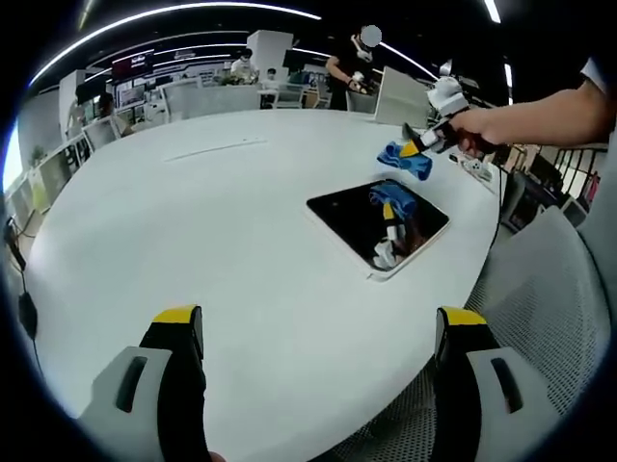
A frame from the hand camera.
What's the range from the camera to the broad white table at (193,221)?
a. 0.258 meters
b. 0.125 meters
a

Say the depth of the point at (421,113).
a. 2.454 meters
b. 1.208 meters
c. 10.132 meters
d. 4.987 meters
b

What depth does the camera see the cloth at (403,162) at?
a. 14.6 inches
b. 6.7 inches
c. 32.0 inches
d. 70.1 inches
a

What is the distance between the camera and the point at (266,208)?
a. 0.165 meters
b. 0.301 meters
b

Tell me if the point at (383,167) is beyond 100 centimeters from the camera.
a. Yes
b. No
b

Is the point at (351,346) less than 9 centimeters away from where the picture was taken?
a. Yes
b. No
b

